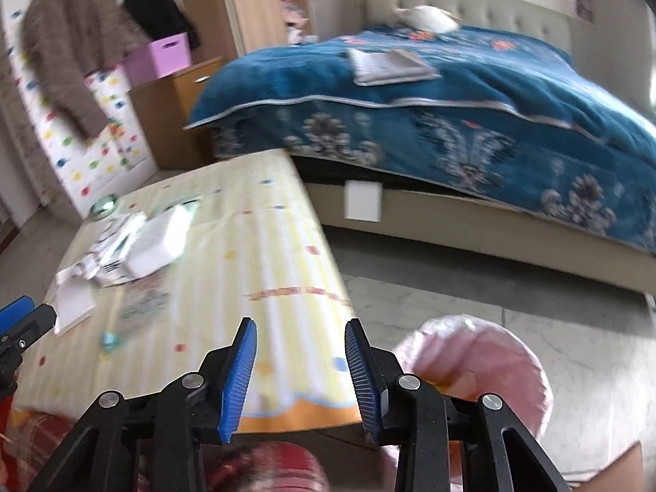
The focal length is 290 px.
Does hugging the right side of the frame give less or more clearance from the pink bag at [467, 357] than hugging the left side?
[a] less [b] more
[a]
Suppose the pink bag at [467, 357] gets flicked horizontally so it leaves the picture as soon as possible. Does it go right or left?
[a] left [b] right
[b]
